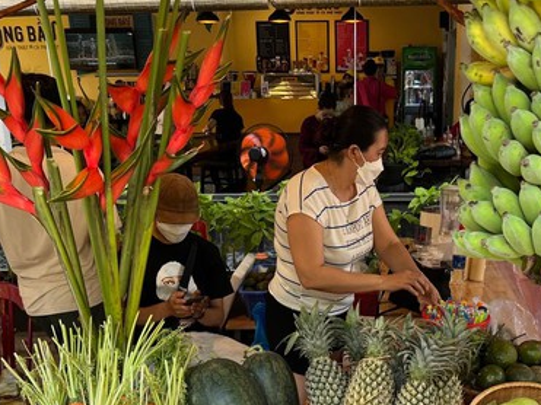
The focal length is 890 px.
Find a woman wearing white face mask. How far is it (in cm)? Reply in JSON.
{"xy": [336, 230], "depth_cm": 261.1}
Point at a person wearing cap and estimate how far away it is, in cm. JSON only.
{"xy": [183, 261], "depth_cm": 280.0}
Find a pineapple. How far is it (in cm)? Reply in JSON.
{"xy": [321, 369], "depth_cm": 185.3}
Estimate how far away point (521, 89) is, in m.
1.462
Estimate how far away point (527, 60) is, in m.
1.405
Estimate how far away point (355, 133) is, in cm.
251.1
